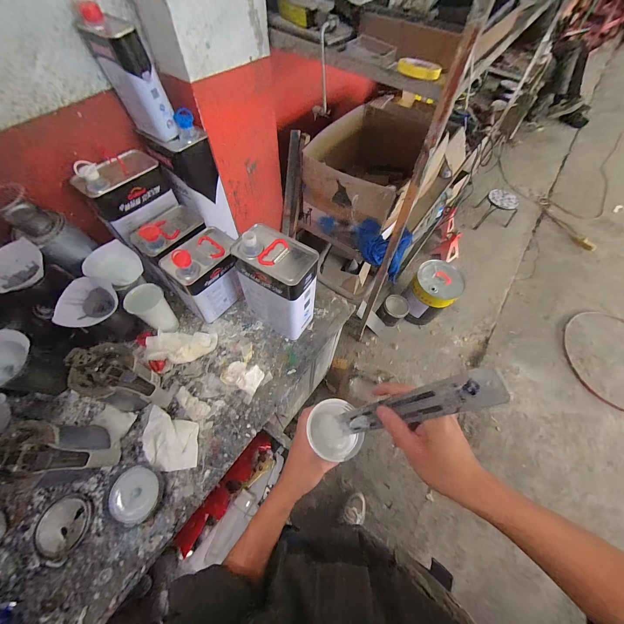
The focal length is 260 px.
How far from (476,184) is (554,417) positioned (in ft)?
6.215

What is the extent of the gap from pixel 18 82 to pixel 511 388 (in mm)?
2062

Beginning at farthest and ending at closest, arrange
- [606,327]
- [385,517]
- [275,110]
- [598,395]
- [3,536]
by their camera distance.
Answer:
[606,327]
[598,395]
[385,517]
[275,110]
[3,536]

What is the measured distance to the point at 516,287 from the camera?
5.824 ft

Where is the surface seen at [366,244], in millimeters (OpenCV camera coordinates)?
(200, -248, 958)

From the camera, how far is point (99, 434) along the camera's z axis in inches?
22.59

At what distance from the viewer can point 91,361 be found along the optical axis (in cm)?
46.7

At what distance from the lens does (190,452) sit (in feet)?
1.858

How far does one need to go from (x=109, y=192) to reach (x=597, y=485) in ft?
7.366

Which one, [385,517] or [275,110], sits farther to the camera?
[385,517]

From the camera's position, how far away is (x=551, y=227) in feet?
6.694

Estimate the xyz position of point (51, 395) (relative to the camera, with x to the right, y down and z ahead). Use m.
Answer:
(-0.637, 0.204, 0.640)

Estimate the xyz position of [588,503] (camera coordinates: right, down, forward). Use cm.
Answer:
(133.1, 92.4, 126.0)

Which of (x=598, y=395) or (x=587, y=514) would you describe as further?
(x=598, y=395)

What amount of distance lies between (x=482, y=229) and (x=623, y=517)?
5.889ft

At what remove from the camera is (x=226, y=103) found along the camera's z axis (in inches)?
26.65

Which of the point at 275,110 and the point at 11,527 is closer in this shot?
the point at 11,527

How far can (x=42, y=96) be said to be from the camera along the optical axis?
0.495m

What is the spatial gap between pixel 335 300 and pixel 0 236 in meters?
0.765

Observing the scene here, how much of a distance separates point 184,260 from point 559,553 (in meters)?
0.674

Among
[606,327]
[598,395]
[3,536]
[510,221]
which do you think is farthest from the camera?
[510,221]

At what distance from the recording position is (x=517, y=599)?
1065 millimetres

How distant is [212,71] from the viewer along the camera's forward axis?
1.974 feet
